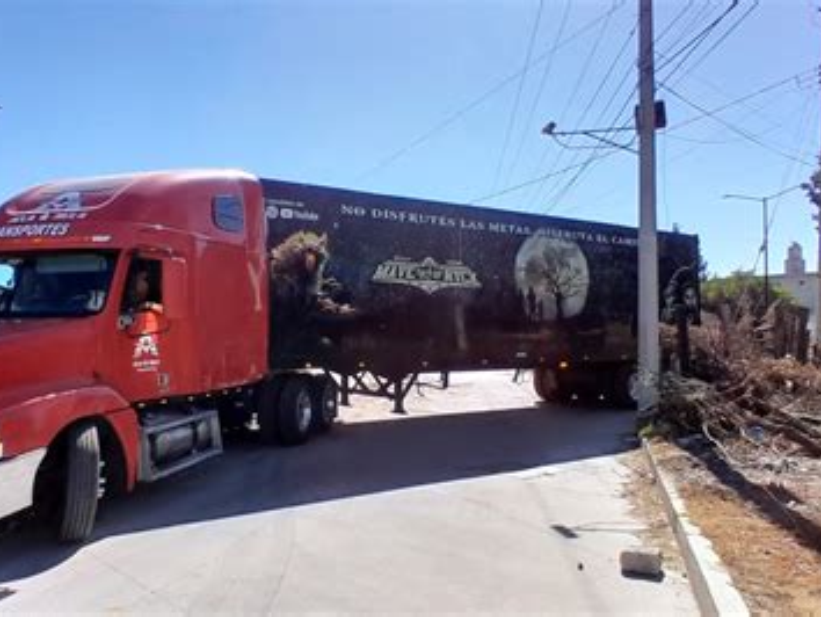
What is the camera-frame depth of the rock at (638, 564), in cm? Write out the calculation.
Opposite edges: (618, 560), (662, 565)
True size across the view ≈ 32.8 cm
Size in the image = √((662 − 618)² + (565 − 560)²) = 44 px
Focal length ≈ 880 px
Depth = focal length × true size ÷ size in the image = 880 × 32.8 ÷ 44 = 656.0 cm
